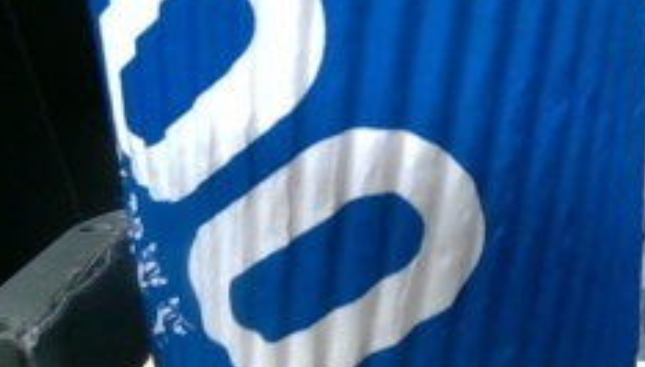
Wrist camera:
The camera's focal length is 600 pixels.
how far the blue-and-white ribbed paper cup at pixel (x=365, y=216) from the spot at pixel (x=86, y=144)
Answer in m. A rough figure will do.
Approx. 1.42m
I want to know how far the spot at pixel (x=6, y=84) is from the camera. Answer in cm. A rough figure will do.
Approx. 119cm
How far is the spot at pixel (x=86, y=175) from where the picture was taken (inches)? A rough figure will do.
Approx. 55in
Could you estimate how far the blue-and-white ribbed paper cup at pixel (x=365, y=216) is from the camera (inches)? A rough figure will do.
Approx. 2in
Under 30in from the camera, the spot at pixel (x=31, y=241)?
No
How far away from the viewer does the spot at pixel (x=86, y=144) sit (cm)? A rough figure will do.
Approx. 137cm
